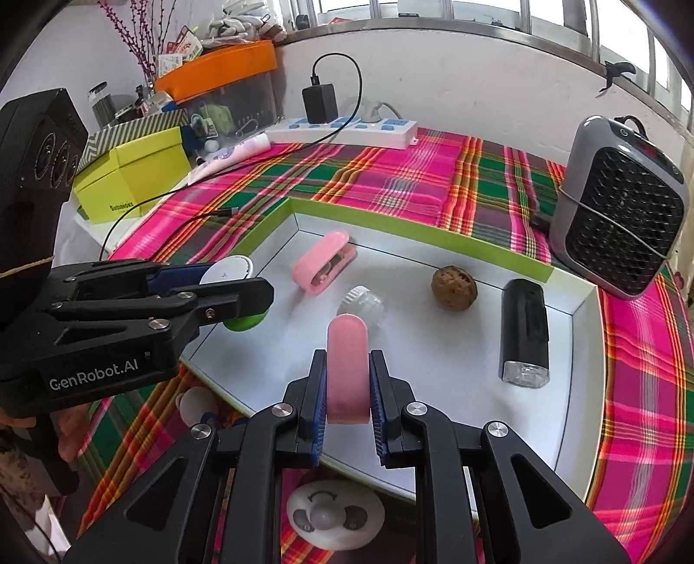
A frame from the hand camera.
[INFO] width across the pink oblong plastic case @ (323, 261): 26 mm
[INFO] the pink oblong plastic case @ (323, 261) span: 47 mm
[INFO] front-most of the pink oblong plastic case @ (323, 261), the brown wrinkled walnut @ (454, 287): The brown wrinkled walnut
